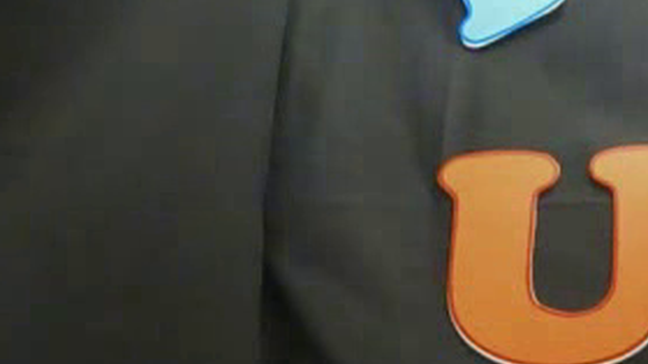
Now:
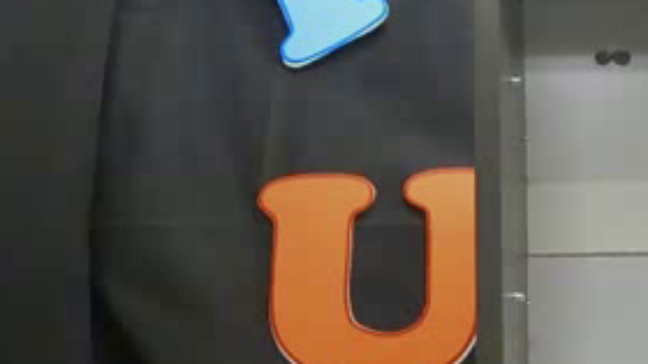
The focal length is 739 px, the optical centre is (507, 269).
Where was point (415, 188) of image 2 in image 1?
[601, 166]
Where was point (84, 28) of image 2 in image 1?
[258, 6]
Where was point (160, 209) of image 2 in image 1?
[338, 184]
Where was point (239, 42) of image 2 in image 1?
[416, 24]
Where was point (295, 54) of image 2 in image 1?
[473, 35]
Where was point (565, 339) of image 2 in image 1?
out of view
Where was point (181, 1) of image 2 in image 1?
out of view
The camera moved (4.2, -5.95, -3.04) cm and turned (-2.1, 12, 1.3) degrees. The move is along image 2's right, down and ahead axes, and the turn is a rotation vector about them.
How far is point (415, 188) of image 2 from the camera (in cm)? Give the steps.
Match in image 1: (601, 166)
Lens distortion: too large to triangulate
Depth by eye ≈ 87.0 cm
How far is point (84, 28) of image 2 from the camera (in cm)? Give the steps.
Match in image 1: (258, 6)
Lens distortion: too large to triangulate
Depth by eye ≈ 84.0 cm
